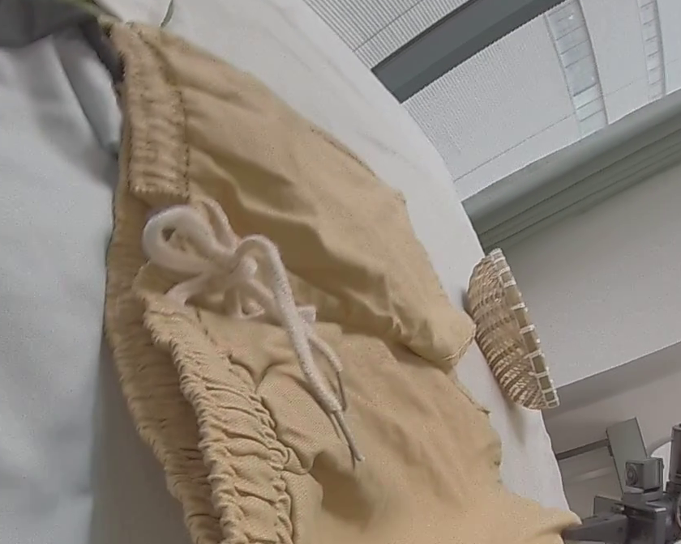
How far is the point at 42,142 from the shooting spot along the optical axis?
13.6cm

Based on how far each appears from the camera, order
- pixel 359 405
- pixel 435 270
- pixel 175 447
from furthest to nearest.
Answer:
pixel 435 270
pixel 359 405
pixel 175 447

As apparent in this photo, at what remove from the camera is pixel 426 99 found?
1.568m

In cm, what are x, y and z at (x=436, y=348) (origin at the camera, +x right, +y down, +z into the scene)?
(8.8, 6.6, 38.4)

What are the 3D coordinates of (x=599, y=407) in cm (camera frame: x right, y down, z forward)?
(155.1, 69.4, 227.1)

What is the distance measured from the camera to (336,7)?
1291 millimetres

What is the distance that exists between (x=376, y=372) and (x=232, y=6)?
1.488 ft

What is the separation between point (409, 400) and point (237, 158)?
19.9 centimetres

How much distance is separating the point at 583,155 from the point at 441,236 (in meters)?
1.374

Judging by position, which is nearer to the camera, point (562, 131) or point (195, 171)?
point (195, 171)

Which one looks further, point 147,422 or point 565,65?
point 565,65

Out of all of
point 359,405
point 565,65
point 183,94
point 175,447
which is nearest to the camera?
point 175,447

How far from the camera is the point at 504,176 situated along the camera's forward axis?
195.5 cm

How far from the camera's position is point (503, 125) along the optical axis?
1737 mm

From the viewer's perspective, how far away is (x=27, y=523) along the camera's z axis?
0.246ft

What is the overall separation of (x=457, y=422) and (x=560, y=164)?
1765 millimetres

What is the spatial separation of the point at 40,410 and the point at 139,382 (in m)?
0.032

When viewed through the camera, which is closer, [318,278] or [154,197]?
[154,197]

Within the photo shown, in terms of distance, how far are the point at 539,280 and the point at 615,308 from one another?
38.4cm

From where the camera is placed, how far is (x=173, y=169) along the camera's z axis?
0.175 m

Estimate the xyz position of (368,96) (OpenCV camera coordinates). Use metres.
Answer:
(0.068, -0.373, 0.911)

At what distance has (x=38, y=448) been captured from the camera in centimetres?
8.9

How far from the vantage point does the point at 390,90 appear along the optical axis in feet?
4.872
